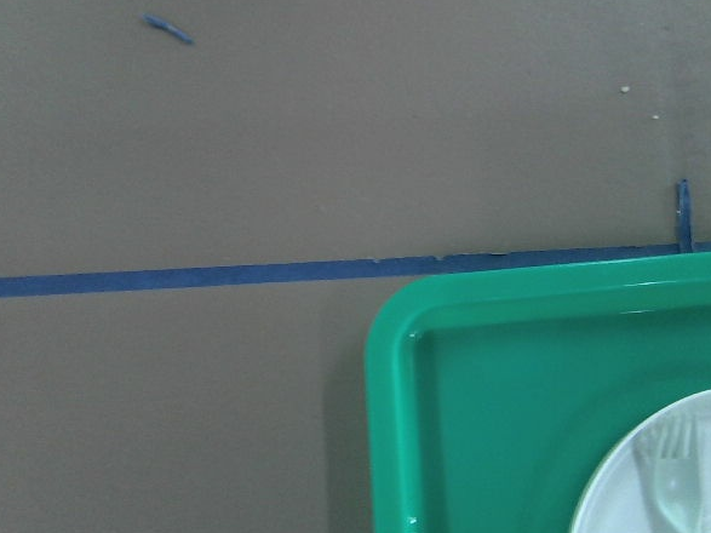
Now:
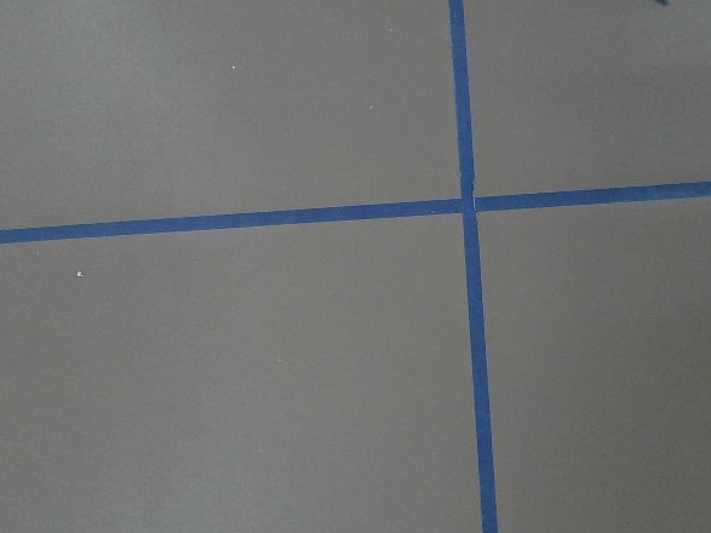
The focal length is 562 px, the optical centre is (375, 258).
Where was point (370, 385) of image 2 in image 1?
out of view
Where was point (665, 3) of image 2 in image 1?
[186, 42]
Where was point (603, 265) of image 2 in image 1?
[71, 376]
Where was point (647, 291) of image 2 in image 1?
[126, 412]
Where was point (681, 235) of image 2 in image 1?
[177, 337]
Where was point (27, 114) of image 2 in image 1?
out of view
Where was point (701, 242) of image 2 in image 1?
[203, 347]
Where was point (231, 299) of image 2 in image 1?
out of view
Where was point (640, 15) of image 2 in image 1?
[152, 54]
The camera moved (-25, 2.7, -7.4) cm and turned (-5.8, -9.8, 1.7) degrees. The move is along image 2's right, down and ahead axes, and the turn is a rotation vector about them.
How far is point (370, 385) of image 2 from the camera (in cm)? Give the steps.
Match in image 1: out of view, so can't triangulate
Depth ≈ 38.7 cm
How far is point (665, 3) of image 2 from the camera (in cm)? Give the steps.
Match in image 1: (186, 42)
Lens distortion: small
Without the rotation = (186, 42) rotated by (5.8, 9.8, -1.7) degrees = (275, -11)
Parallax in x = 275 − 665 = -390 px
Pixels from centre = 275 − 375 = -100 px
Depth = (focal length × move right − pixels from centre × move ahead) ÷ parallax = (562 × (-25) − (-100) × (-7.4)) ÷ (-390) = (-14050 − 740) ÷ (-390) = -14790 ÷ (-390) = 37.9 cm
